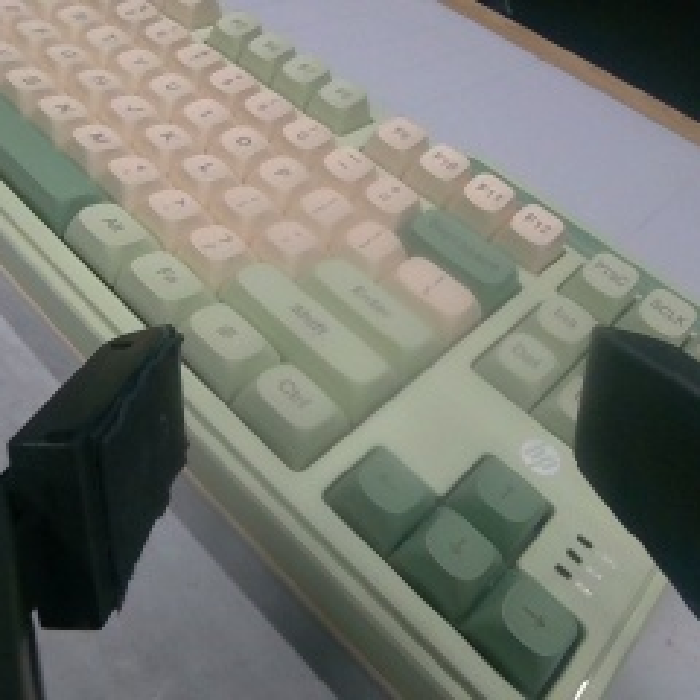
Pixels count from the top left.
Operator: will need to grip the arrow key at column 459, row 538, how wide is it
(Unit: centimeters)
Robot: ~1.7 centimeters
